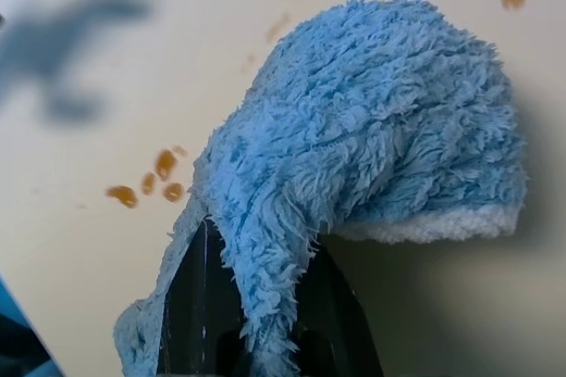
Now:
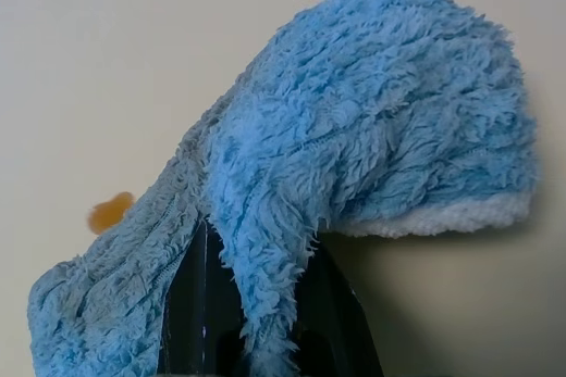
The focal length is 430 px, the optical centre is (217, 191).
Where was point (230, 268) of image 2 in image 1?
on the gripper
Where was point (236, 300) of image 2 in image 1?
on the gripper
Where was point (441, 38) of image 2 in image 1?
moved
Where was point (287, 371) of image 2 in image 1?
on the gripper
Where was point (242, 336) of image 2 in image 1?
on the gripper
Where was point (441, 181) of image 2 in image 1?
moved
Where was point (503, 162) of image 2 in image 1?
moved
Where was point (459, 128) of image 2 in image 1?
moved
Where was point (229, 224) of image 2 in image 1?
moved
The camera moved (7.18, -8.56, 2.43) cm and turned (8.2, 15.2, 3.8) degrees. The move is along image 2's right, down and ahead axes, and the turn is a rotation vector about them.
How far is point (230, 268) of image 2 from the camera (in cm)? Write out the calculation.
Match in image 1: it moves with the camera, so can't triangulate
Estimated depth ≈ 9.3 cm
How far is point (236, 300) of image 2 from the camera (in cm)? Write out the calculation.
Match in image 1: it moves with the camera, so can't triangulate
Estimated depth ≈ 8.7 cm
